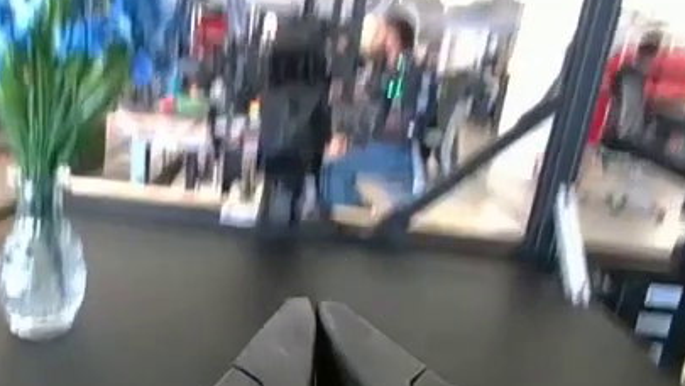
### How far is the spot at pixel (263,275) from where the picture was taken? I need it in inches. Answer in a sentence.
The depth at the spot at pixel (263,275) is 24.2 in.

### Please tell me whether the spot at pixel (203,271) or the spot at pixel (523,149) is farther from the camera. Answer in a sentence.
Depth comparison of the spot at pixel (203,271) and the spot at pixel (523,149): the farther is the spot at pixel (523,149).

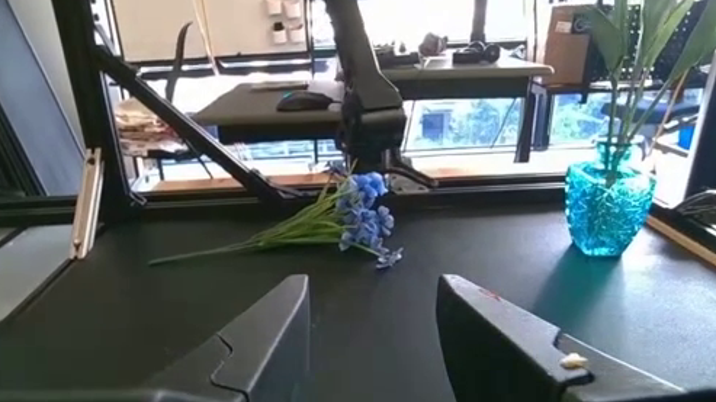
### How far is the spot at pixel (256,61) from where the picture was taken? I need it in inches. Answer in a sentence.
The depth at the spot at pixel (256,61) is 120.0 in.

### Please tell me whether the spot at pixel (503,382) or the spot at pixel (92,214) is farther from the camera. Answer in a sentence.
Depth comparison of the spot at pixel (503,382) and the spot at pixel (92,214): the farther is the spot at pixel (92,214).

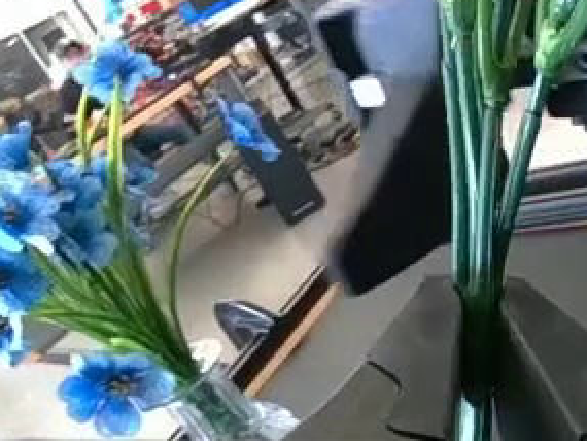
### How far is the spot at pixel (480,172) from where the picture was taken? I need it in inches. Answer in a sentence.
The depth at the spot at pixel (480,172) is 3.8 in.

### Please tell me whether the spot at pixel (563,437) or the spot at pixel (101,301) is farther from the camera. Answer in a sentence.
Depth comparison of the spot at pixel (563,437) and the spot at pixel (101,301): the farther is the spot at pixel (101,301).

